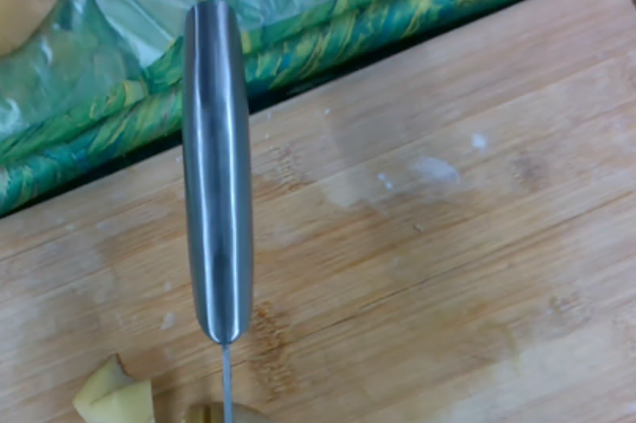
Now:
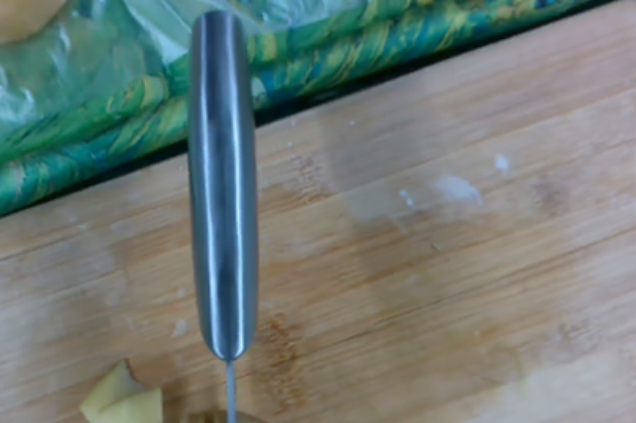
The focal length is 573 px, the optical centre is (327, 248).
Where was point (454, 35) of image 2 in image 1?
[420, 19]
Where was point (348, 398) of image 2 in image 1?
[339, 383]
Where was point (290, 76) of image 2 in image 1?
[261, 68]
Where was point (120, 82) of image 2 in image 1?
[101, 88]
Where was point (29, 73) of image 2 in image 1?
[14, 85]
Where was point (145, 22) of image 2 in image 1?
[123, 30]
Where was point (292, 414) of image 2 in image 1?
[283, 402]
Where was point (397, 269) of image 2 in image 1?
[380, 252]
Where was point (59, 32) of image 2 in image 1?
[41, 45]
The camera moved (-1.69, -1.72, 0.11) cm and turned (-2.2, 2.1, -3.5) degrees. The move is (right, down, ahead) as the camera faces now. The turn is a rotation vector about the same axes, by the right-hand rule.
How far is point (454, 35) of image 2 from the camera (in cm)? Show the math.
Same point in image 1: (420, 19)
Lens distortion: too large to triangulate
Estimated depth ≈ 26.3 cm
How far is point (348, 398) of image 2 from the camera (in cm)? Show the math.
Same point in image 1: (339, 383)
Lens distortion: small
Without the rotation = (339, 383) rotated by (2.2, -2.1, 3.5) degrees = (310, 360)
Parallax in x = 310 − 348 = -38 px
Pixels from centre = 310 − 327 = -17 px
Depth = (focal length × move right − pixels from centre × move ahead) / parallax = (573 × (-1.69) − (-17) × 0.11) / (-38) = (-968.37 − (-1.87)) / (-38) = -966.5 / (-38) = 25.4 cm
